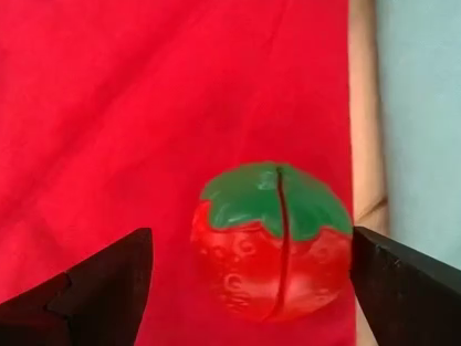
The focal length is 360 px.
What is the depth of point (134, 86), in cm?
12.4
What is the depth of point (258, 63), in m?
0.12
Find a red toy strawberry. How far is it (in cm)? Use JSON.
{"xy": [273, 243], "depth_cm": 8.4}
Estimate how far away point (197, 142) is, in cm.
12.1
